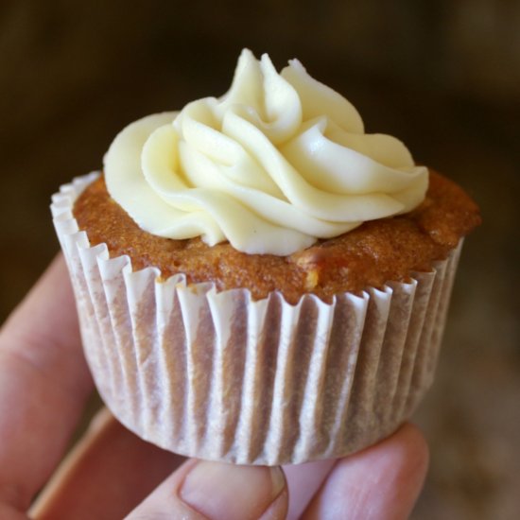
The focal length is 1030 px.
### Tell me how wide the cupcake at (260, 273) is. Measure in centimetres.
Close to 6.6 centimetres.

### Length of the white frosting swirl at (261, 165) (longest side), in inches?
I'd put the white frosting swirl at (261, 165) at 2.1 inches.

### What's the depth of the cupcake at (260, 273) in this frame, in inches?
6.3 inches from the camera.

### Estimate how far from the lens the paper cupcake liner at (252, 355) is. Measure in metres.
The camera is 0.165 metres from the paper cupcake liner at (252, 355).

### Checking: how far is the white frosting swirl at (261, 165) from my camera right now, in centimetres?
That's 16.8 centimetres.

